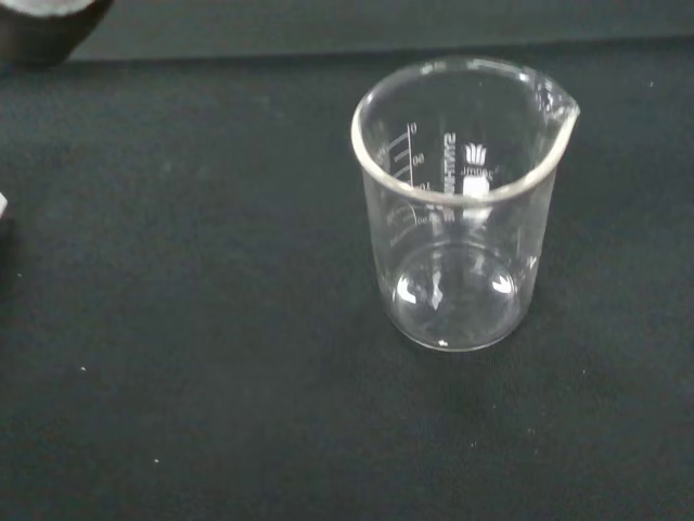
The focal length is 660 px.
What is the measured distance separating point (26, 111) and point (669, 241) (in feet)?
1.17

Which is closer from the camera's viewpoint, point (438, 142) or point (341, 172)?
point (438, 142)

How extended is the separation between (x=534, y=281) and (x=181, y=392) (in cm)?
14.9

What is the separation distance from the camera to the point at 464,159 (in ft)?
0.85

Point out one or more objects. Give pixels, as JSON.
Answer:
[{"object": "beaker", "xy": [460, 201]}]

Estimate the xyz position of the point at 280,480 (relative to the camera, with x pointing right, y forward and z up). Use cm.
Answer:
(-2.6, 24.5, -8.0)

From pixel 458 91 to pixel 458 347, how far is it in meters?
0.10

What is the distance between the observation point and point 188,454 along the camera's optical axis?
25.5 centimetres

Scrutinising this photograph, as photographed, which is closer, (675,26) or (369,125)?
(369,125)

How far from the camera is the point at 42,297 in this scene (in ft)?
1.01

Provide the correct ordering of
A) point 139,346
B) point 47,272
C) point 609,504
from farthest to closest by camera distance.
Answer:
point 47,272 > point 139,346 > point 609,504

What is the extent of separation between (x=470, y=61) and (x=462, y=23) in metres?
0.19

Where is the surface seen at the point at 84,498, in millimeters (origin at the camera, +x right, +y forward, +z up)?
(-99, 249, -88)

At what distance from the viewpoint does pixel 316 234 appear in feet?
1.03

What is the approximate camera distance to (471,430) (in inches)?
9.76

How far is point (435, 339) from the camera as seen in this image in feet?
0.87

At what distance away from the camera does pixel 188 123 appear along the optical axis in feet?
1.23

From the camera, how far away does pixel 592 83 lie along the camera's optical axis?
357mm
